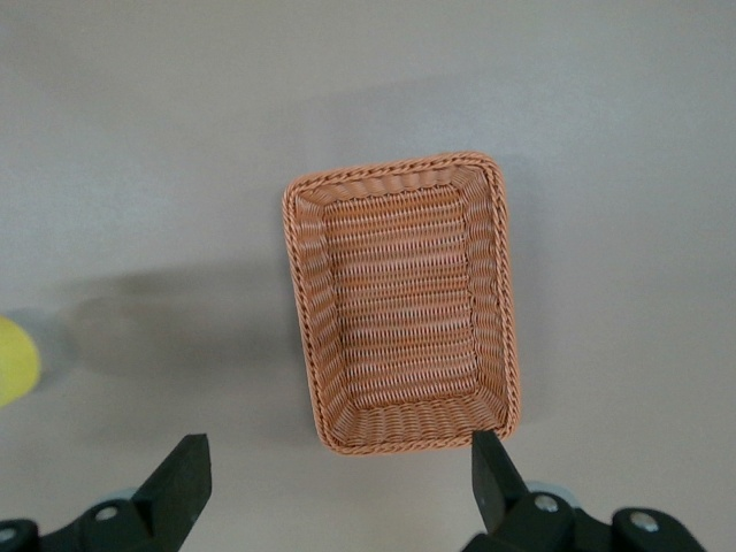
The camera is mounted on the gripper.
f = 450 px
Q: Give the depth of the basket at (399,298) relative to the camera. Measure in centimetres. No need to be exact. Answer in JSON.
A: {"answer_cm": 56}
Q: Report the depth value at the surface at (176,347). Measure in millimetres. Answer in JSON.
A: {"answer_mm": 597}
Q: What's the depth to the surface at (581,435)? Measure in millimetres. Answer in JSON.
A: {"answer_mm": 578}
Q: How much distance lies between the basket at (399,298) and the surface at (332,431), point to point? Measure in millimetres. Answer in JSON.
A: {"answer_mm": 187}
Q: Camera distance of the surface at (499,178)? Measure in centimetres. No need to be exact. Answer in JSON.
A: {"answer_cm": 47}
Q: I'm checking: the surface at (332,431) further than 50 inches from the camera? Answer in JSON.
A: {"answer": false}
